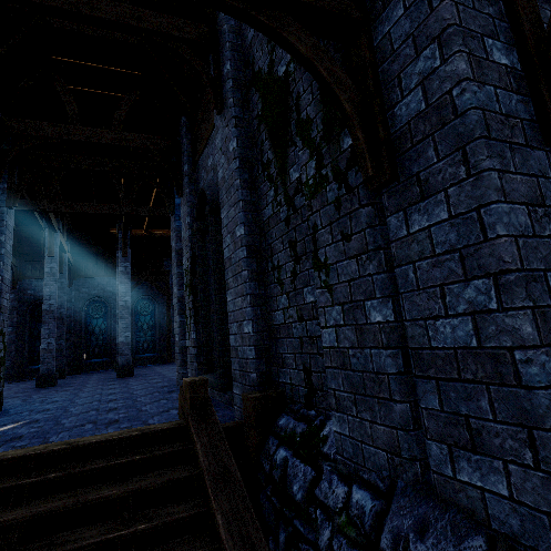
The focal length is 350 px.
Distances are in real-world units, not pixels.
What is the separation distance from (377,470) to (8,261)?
10579 millimetres

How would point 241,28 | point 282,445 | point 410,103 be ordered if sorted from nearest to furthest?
1. point 410,103
2. point 282,445
3. point 241,28

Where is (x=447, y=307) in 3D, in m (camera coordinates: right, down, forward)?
(1.03, 0.18, 2.18)

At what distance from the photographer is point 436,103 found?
7.13 ft

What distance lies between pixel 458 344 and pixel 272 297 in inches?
127

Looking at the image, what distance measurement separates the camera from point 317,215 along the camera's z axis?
136 inches

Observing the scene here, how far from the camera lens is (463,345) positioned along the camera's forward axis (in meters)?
2.09

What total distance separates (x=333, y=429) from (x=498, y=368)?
2.07m

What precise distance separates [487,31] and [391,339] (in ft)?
6.90

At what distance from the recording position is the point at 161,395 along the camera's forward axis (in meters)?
9.39

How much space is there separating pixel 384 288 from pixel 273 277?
8.40 ft

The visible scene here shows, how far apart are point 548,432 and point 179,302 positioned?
389 inches

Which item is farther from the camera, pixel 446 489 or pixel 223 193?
pixel 223 193

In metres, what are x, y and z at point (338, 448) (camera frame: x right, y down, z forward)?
(0.55, 1.52, 3.26)

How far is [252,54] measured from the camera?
563 centimetres

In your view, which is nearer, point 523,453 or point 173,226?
point 523,453

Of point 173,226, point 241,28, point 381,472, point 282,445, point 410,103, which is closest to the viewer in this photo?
point 410,103

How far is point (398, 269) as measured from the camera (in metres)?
2.52

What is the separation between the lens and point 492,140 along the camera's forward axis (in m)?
1.98

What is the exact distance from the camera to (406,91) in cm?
238

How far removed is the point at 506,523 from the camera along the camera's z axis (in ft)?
6.34

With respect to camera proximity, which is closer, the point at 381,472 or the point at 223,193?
the point at 381,472

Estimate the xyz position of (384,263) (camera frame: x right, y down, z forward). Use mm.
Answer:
(815, -101, 2701)
